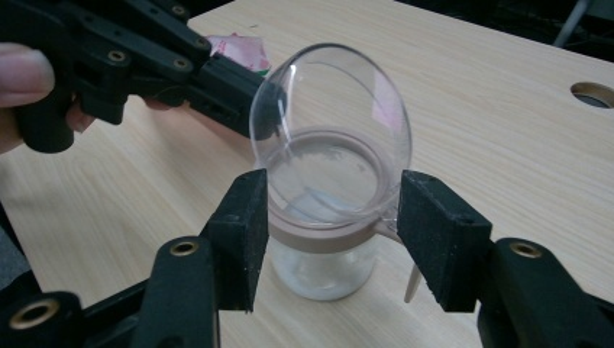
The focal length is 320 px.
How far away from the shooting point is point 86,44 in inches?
4.67

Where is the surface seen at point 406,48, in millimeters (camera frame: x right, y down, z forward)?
(138, -173, 435)

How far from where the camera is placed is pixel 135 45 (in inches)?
4.85

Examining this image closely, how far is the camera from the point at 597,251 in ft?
0.767

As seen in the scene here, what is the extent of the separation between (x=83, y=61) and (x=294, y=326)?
188 mm

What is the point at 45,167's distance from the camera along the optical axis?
12.53 inches

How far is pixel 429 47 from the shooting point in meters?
0.436

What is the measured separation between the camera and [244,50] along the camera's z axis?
0.314 m

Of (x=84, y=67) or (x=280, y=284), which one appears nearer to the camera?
(x=84, y=67)

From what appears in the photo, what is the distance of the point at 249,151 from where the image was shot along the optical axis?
12.54 inches

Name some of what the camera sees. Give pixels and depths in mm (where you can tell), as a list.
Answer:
- jar [322,247]: 157 mm
- lid [333,123]

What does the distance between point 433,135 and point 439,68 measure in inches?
5.08

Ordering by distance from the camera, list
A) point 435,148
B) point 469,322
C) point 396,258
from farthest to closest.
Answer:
point 435,148
point 396,258
point 469,322

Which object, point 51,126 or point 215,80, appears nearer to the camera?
point 215,80

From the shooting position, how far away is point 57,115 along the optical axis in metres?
0.161

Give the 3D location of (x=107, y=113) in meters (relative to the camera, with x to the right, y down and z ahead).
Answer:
(-0.091, -0.027, 0.143)

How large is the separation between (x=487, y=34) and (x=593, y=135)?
0.218 meters

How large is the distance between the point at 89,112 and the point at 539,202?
324 millimetres
